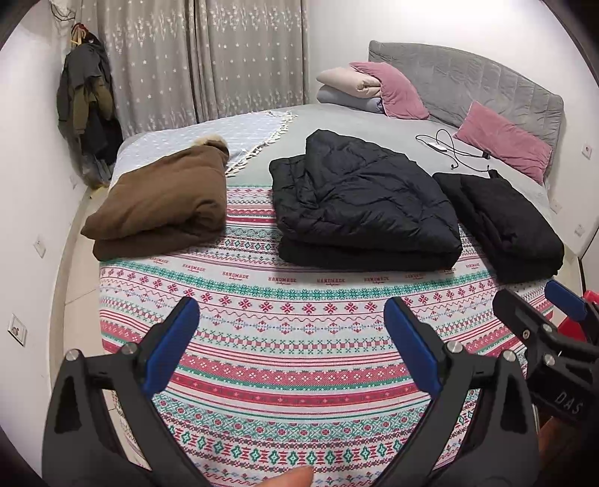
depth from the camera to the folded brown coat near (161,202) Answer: 325 mm
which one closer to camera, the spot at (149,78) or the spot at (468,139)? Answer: The spot at (468,139)
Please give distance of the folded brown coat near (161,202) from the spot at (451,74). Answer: 2129 mm
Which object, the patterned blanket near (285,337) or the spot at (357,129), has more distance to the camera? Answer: The spot at (357,129)
